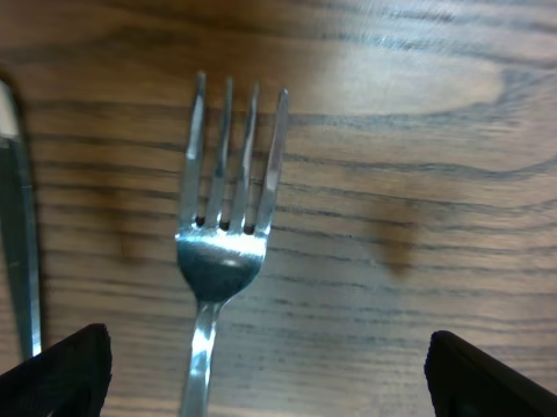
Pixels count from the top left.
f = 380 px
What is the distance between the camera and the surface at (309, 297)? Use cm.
roughly 11.2 centimeters
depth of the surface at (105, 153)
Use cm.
roughly 9.4 centimeters
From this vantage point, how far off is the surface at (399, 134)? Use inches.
roughly 3.6 inches
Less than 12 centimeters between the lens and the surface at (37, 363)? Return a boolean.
true
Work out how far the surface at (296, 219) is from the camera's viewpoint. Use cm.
roughly 10.1 centimeters
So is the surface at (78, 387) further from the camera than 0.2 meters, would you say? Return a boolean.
false
